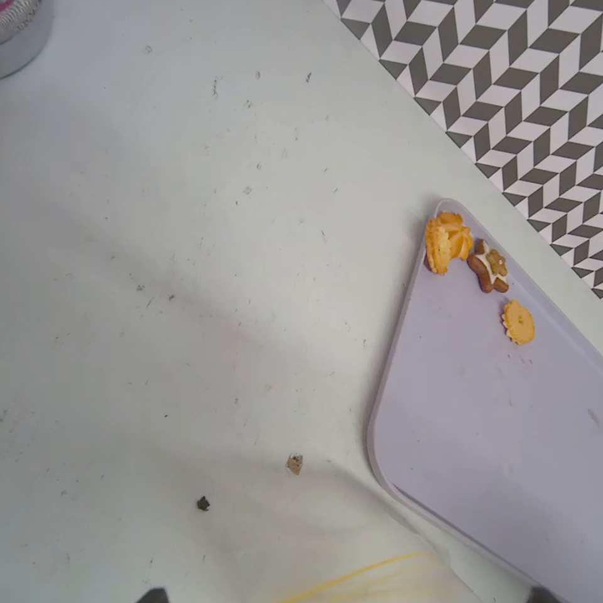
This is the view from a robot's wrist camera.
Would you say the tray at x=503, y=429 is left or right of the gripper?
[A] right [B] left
A
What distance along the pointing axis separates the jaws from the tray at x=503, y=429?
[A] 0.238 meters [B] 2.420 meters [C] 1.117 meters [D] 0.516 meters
A
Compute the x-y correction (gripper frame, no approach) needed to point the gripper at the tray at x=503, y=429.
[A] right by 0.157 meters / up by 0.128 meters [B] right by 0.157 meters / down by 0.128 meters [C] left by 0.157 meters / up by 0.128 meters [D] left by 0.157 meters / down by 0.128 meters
B
